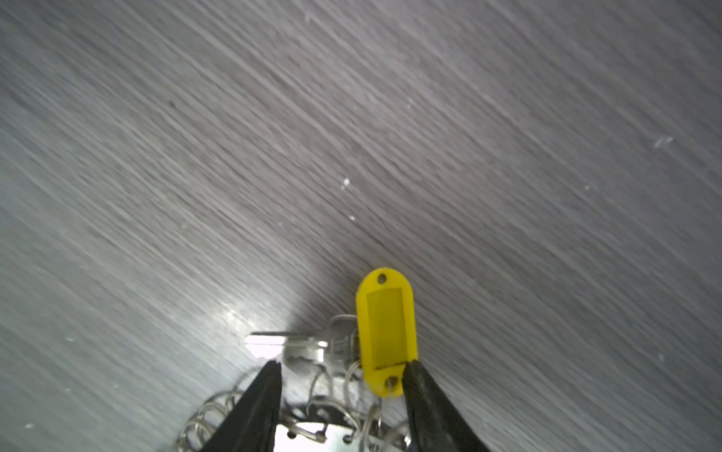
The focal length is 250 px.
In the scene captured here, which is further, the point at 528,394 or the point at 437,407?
the point at 528,394

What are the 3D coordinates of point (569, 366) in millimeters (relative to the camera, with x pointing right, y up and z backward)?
(89, -51, -100)

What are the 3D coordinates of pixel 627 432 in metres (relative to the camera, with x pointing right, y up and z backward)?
(0.114, -0.077, -0.102)

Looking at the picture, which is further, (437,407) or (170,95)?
(170,95)

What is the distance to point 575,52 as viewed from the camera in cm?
8.8

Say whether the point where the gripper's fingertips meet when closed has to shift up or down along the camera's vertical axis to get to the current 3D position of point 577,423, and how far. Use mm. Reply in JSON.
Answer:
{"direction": "down", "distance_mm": 23}

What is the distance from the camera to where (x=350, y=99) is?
92 millimetres

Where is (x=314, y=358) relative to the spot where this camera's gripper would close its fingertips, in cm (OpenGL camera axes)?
(-1.1, 0.1, -1.0)

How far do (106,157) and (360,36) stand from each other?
0.11 meters

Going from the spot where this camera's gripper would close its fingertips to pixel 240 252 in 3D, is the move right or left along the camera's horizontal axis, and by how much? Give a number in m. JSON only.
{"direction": "left", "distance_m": 0.040}

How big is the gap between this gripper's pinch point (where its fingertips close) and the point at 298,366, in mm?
21

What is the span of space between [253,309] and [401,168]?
7.8cm

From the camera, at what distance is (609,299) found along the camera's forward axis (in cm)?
9.6

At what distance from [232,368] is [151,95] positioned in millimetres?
106

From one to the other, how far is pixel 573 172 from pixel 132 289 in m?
0.18

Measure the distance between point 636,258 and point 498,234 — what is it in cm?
5.1

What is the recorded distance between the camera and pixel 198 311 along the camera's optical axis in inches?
4.09

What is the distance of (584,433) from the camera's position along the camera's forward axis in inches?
4.05

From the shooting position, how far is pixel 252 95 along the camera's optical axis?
9.4cm

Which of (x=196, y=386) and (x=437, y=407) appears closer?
(x=437, y=407)

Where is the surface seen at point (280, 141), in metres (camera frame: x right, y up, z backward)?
(-0.024, 0.031, -0.095)

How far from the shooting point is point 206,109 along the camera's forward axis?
9.5cm

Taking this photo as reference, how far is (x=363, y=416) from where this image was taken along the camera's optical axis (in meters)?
0.11

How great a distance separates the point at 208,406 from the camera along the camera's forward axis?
0.357 feet

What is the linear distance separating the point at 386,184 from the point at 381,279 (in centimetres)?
3.4
